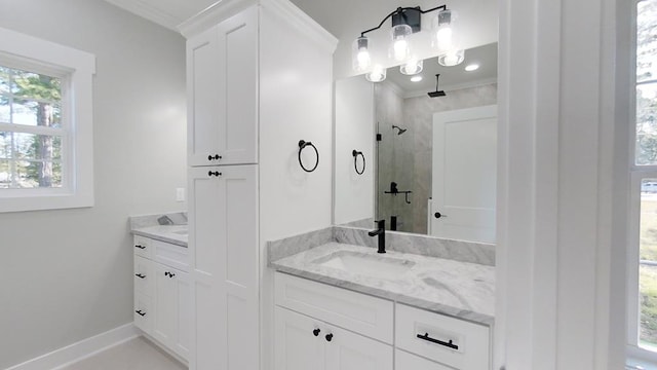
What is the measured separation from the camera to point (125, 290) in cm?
243

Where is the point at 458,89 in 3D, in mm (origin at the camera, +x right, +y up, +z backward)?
(707, 517, -1539)

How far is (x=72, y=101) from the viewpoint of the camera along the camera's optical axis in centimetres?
215

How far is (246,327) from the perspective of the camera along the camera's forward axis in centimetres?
149

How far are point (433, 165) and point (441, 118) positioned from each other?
0.27m

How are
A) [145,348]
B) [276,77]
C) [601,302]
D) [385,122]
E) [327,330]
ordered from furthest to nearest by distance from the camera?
[145,348] → [385,122] → [276,77] → [327,330] → [601,302]

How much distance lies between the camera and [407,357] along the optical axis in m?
1.08

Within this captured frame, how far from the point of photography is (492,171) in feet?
4.70

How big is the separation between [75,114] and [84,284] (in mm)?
1304

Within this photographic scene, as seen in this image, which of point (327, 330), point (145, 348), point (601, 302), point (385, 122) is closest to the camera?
point (601, 302)

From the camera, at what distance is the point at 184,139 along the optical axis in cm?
281

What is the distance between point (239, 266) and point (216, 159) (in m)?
0.61

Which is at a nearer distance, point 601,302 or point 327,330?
point 601,302

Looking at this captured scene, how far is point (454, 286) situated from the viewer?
1.16 m

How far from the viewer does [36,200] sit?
1.96m

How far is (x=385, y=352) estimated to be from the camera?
3.68ft

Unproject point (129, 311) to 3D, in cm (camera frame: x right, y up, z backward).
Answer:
(-172, -110, -245)

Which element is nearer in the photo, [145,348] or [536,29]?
[536,29]

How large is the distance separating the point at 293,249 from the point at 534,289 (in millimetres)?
1360

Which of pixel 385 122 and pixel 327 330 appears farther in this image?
pixel 385 122

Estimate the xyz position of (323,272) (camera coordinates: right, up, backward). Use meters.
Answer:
(-0.02, -0.41, -1.32)

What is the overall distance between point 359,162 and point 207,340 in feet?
4.77

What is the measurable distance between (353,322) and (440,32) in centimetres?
153
